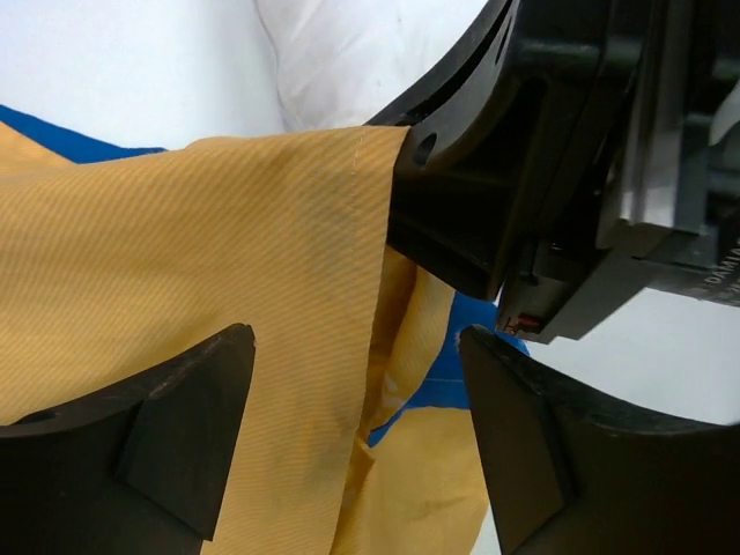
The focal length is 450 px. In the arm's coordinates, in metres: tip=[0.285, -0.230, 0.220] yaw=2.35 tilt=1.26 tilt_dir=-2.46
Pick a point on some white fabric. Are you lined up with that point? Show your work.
White fabric: at (168, 74)
Going straight down, the gripper lands at: (286, 398)
Error right in the image ≈ -0.118 m
Error up in the image ≈ 0.269 m
Image right, in the arm's axes = (cos(yaw), sin(yaw)) = (cos(2.35), sin(2.35)) = (-0.703, 0.711)
Image up, in the arm's axes = (-sin(yaw), cos(yaw)) = (-0.711, -0.703)
Move = error right × image right + error up × image up = -0.118 × (-0.703, 0.711) + 0.269 × (-0.711, -0.703) = (-0.108, -0.273) m
New position = tip + move = (0.285, -0.230) + (-0.108, -0.273) = (0.177, -0.503) m
Distance to move = √((-0.108)² + (-0.273)²) = 0.294 m
Lined up (within 0.02 m)? 0.294 ≥ 0.02, so no
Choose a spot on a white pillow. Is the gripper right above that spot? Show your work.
White pillow: at (350, 54)
Going straight down, the gripper lands at: (286, 398)
Error right in the image ≈ 0.012 m
Error up in the image ≈ 0.185 m
Image right, in the arm's axes = (cos(yaw), sin(yaw)) = (cos(2.35), sin(2.35)) = (-0.703, 0.711)
Image up, in the arm's axes = (-sin(yaw), cos(yaw)) = (-0.711, -0.703)
Move = error right × image right + error up × image up = 0.012 × (-0.703, 0.711) + 0.185 × (-0.711, -0.703) = (-0.140, -0.122) m
New position = tip + move = (0.285, -0.230) + (-0.140, -0.122) = (0.145, -0.352) m
Distance to move = √((-0.140)² + (-0.122)²) = 0.186 m
Lined up (within 0.02 m)? 0.186 ≥ 0.02, so no
